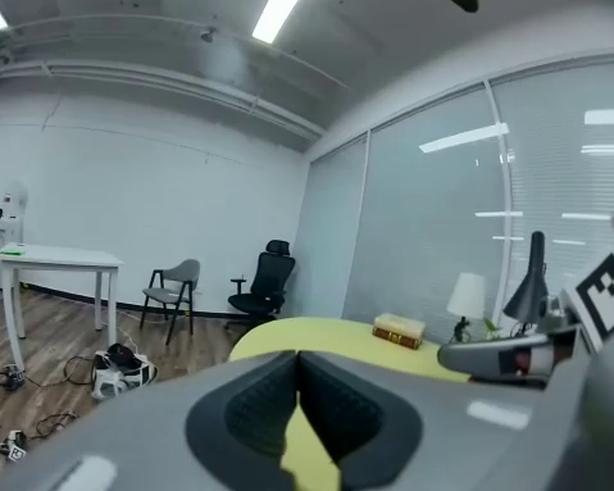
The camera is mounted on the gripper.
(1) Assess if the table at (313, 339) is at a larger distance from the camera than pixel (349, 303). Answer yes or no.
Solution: no
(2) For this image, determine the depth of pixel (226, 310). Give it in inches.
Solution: about 93.0 inches
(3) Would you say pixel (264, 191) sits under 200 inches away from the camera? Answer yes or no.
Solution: yes
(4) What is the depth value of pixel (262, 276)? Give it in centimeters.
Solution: about 236.5 centimeters
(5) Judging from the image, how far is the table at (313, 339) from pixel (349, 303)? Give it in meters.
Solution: about 0.928 meters
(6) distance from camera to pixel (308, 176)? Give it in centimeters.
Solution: about 272.7 centimeters
